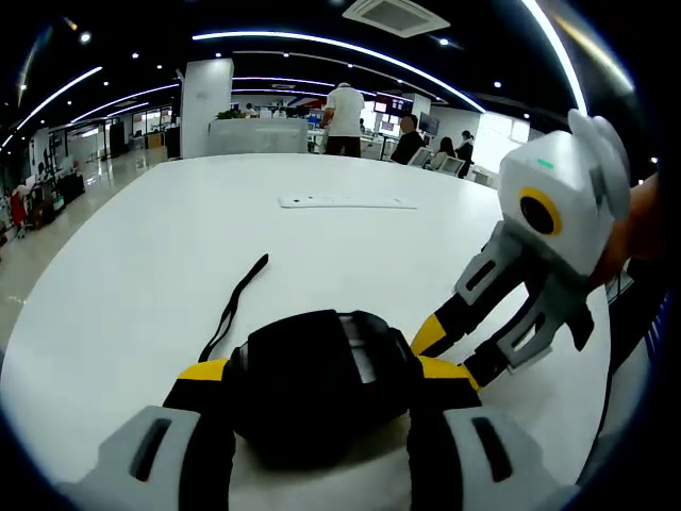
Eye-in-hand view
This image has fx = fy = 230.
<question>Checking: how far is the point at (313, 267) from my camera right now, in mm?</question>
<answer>About 241 mm</answer>
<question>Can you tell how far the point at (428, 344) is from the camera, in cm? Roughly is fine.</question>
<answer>About 14 cm</answer>
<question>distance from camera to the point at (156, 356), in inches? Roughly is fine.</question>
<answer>About 5 in</answer>
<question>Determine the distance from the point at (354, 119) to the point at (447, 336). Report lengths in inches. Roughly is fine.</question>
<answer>About 116 in</answer>
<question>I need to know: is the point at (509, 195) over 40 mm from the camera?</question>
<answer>Yes</answer>
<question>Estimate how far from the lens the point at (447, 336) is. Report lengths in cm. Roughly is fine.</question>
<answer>About 13 cm</answer>
